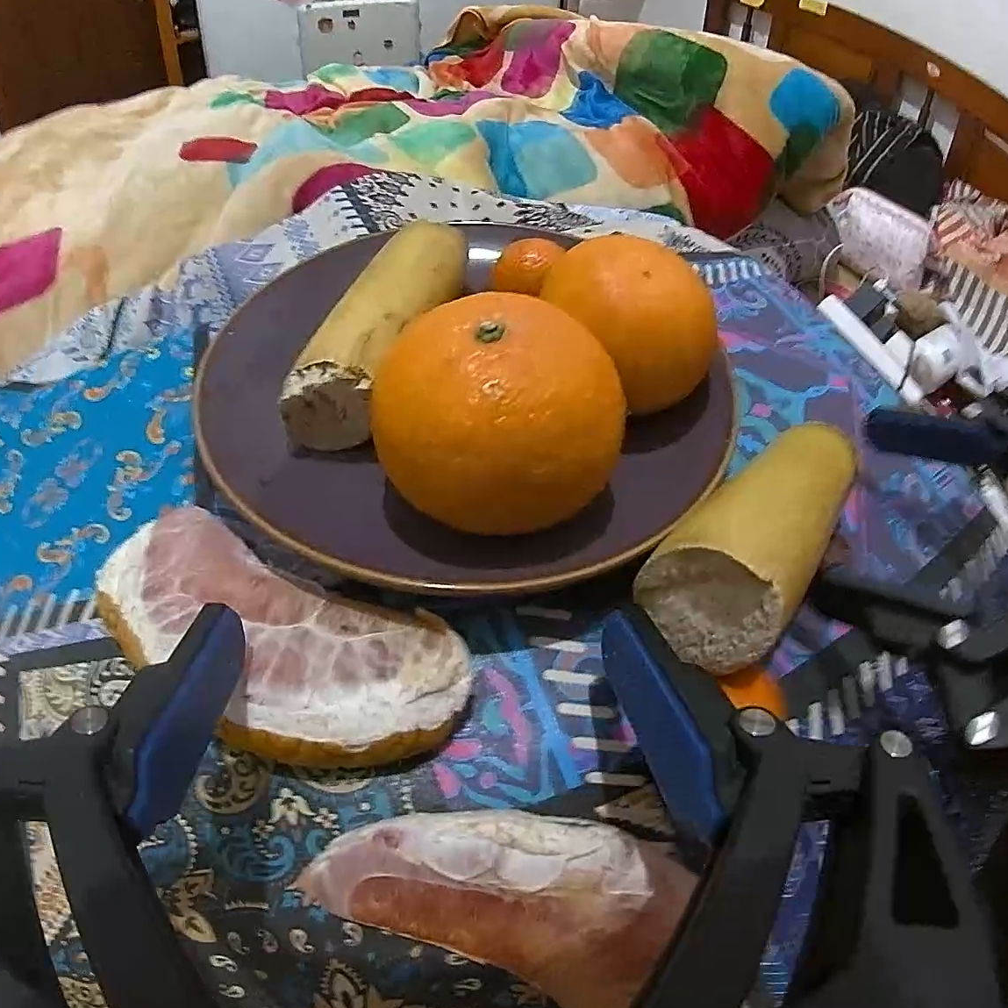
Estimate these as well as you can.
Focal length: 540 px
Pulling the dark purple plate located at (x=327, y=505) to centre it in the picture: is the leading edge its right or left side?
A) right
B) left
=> A
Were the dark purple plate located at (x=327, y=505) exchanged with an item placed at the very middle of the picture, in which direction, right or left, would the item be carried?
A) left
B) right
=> A
